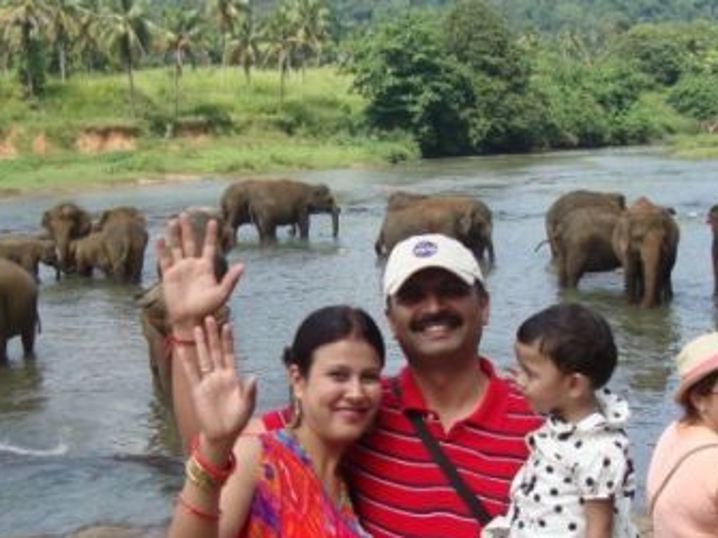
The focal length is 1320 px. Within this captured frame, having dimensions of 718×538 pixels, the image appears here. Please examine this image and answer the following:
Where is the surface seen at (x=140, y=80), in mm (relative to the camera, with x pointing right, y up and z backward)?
(-13054, 11255, -79052)

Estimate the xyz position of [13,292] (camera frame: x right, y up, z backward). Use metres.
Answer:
(-4.11, -0.28, -15.69)

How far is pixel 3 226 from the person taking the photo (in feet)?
123

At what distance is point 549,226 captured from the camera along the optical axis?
24.1 metres

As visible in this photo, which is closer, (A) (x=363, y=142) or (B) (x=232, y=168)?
(B) (x=232, y=168)

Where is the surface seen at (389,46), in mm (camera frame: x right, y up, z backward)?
(1568, 11700, -69784)

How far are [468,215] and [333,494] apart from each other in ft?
71.2

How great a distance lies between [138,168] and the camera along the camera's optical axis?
187ft

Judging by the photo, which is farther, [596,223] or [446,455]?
[596,223]

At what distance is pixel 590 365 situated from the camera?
3.34 m

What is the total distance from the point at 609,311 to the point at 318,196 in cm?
1386

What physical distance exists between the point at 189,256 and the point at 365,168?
2382 inches

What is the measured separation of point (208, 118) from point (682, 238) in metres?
46.6

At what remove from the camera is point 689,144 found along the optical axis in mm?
77091

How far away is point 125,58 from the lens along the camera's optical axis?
72058 mm

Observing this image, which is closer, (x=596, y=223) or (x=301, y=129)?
(x=596, y=223)

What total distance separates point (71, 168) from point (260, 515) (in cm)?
5581

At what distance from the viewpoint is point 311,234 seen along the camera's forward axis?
109 feet

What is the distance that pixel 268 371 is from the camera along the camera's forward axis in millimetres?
14888

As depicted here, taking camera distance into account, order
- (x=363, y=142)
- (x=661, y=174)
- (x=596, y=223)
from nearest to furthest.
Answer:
(x=596, y=223) < (x=661, y=174) < (x=363, y=142)

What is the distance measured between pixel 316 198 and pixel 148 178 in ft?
79.1

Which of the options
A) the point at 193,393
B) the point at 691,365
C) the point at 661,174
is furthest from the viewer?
the point at 661,174

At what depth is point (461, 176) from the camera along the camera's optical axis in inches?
2154
